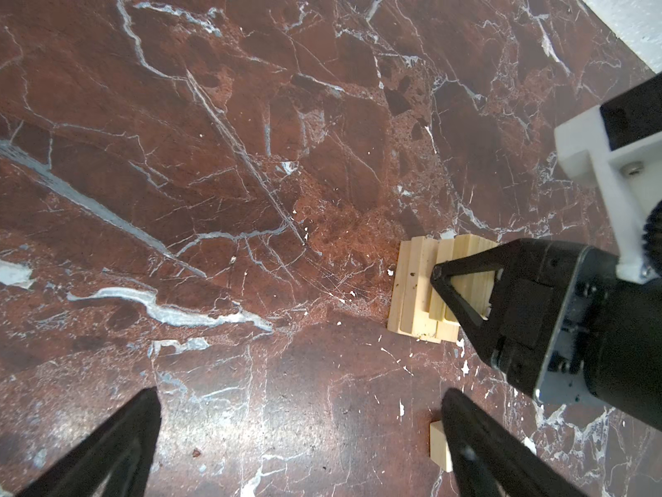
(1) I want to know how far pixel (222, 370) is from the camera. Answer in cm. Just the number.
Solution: 18.8
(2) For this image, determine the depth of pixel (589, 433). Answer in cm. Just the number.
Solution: 38.8
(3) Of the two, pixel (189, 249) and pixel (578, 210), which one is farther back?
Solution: pixel (578, 210)
